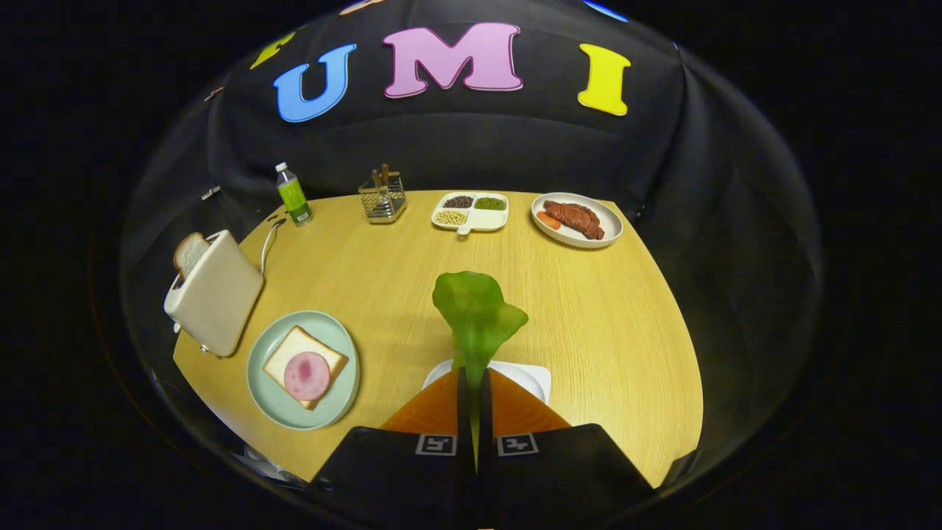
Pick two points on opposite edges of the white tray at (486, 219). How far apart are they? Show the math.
Actual span ≈ 16.8 cm
Opposite edges: (431, 213), (508, 213)
Span in the image = 508 - 431 = 77 px
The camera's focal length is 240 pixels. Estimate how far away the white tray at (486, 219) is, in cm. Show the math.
Depth = focal length · actual span / span in the image = 240 · 16.8 / 77 = 52.4 cm
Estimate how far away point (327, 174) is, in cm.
62.7
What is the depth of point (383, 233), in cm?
48.9
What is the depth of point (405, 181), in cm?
66.1
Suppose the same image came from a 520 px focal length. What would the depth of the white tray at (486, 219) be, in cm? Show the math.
Depth = focal length · actual span / span in the image = 520 · 16.8 / 77 = 113.5 cm
